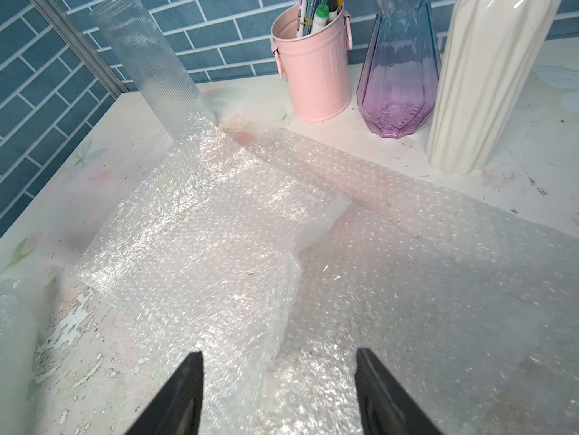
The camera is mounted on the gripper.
> Pretend the robot grabs the purple vase at (397, 84) and brings it to the bubble wrap at (190, 259). Does the gripper carry it left or right in the frame?
left
> Along the image's horizontal axis, which side of the jaws does the pink cup at (311, 57) fall on?
right
> To bring the bubble wrap at (190, 259) over to the purple vase at (397, 84), does the robot need to move it down or up in the image?
up
> In the image, to move the bubble wrap at (190, 259) to the pink cup at (311, 57), is the direction down or up?
up
> After the gripper moves 20 centimeters in its pointing direction, are the fingertips short of the point level with the purple vase at (397, 84)?
Yes.
